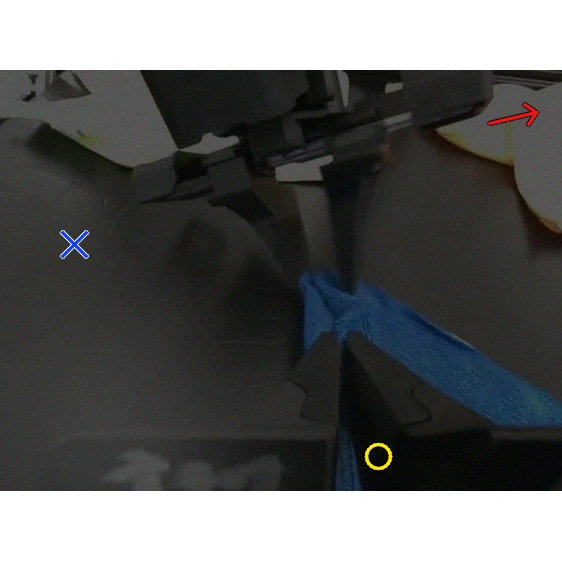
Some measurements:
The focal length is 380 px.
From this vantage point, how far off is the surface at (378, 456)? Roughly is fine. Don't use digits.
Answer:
Seven centimetres
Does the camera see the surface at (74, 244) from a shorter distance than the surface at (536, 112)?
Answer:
Yes
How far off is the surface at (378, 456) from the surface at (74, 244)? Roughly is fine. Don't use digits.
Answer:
Twenty-three centimetres
